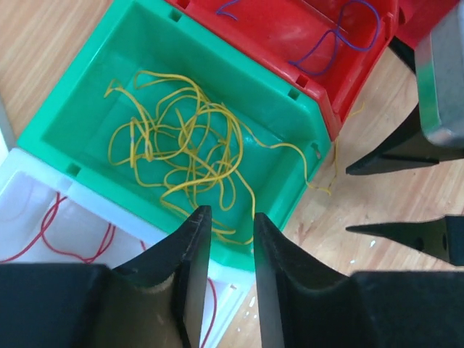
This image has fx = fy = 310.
Along the approach vector, what's the offset from the TCP to the red bin at pixel (275,29)?
(A) 10.4 cm (B) 38.5 cm (C) 20.0 cm (D) 74.2 cm
=> C
Determine the left-right offset of the red bin at pixel (275,29) from the fingertips.
(A) left by 3.5 cm (B) right by 3.5 cm
=> B
